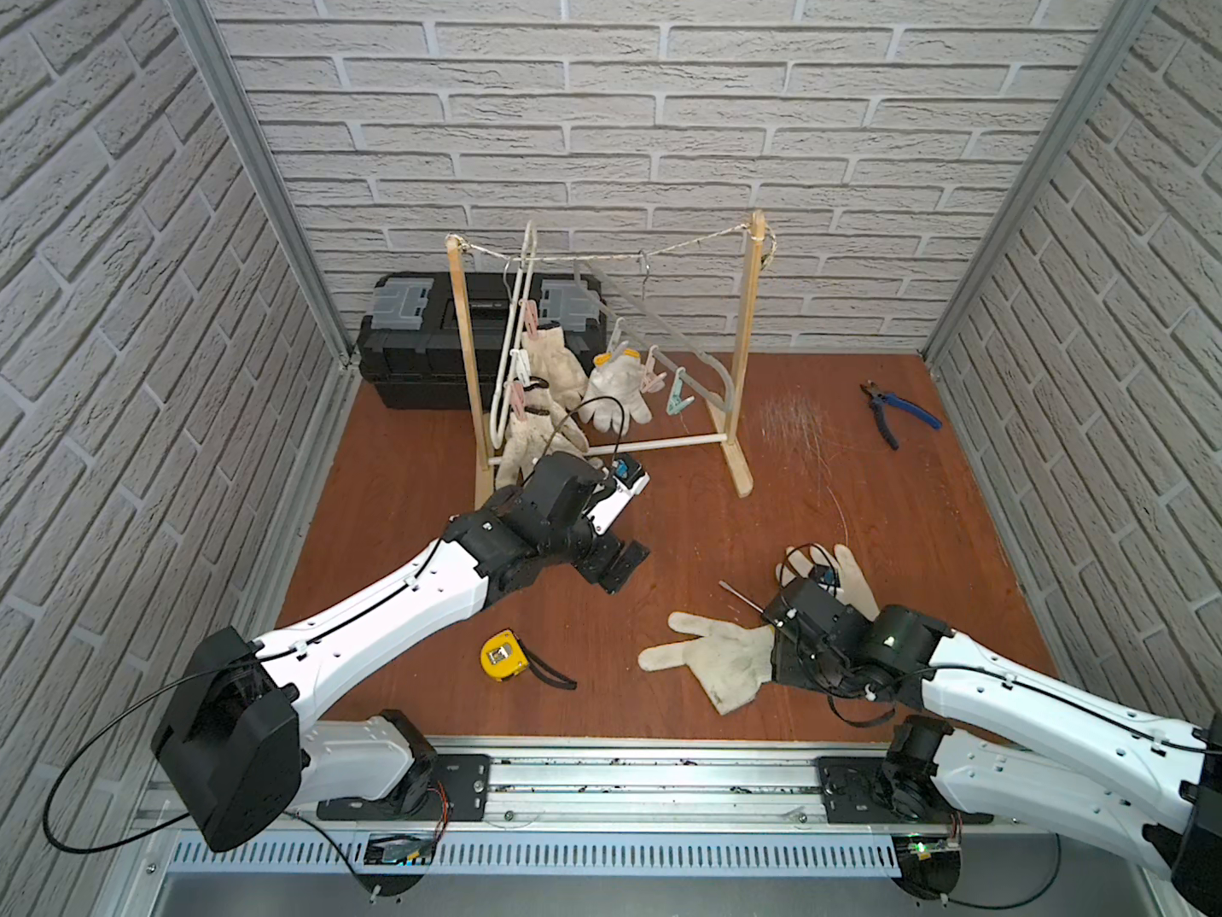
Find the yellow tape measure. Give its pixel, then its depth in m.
(503, 654), 0.833 m
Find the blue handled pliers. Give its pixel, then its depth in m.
(880, 400), 1.147 m
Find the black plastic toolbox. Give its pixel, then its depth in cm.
(408, 351), 100.5 cm
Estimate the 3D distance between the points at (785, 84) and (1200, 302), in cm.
56.8
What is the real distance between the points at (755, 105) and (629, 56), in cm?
19.8
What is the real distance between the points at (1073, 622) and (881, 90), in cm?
81.5
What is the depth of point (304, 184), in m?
1.006
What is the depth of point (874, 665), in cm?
56.9
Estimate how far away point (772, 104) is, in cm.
90.0
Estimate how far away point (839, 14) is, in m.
0.808
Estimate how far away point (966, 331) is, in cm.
117.4
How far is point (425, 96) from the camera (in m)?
0.896
